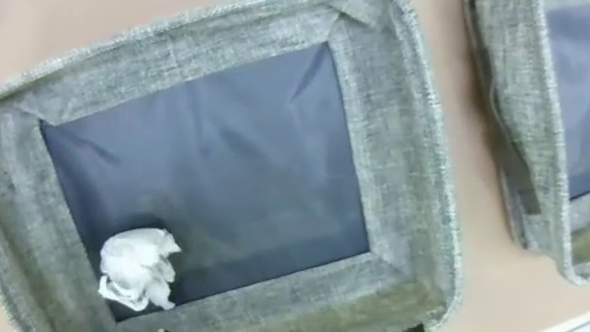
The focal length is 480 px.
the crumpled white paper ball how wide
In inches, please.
2.1
